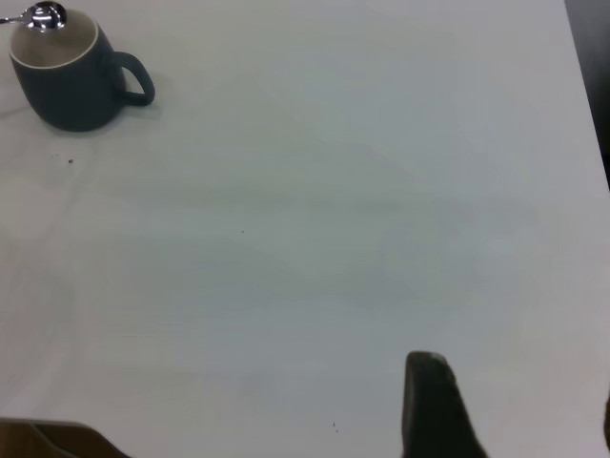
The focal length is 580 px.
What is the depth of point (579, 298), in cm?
50.2
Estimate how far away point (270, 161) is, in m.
0.570
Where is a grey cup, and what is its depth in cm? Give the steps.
Position in the image: (67, 81)
Opposite edges: (24, 93), (114, 51)
Apparent span = sqrt((114 - 24)**2 + (93 - 51)**2) = 99 px
Actual span ~ 9.4 cm
Distance = focal length * actual span / apparent span = 580 * 9.4 / 99 = 55.1 cm
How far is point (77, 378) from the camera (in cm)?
47.3
